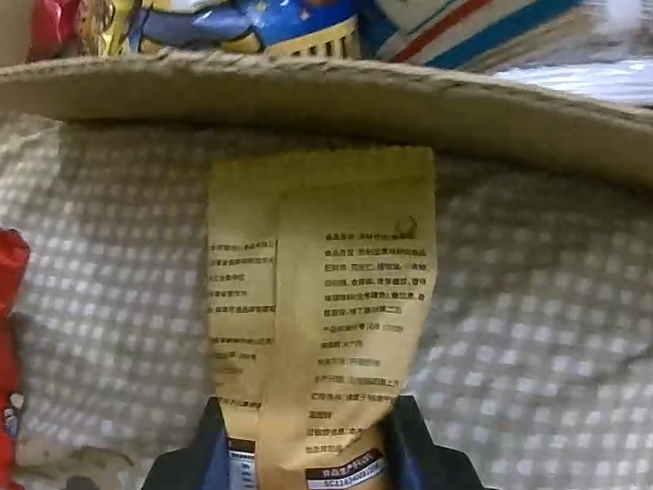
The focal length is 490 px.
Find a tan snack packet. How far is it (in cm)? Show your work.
Position in the image: (320, 331)
Edges: (209, 353), (415, 350)
Apparent size = √((415 − 209)² + (353 − 350)²) = 206 px
Physical size ≈ 4.4 cm
Depth = focal length × physical size ÷ apparent size = 490 × 4.4 ÷ 206 = 10.5 cm
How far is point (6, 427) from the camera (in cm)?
11.5
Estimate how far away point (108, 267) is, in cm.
14.0
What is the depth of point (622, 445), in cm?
9.7
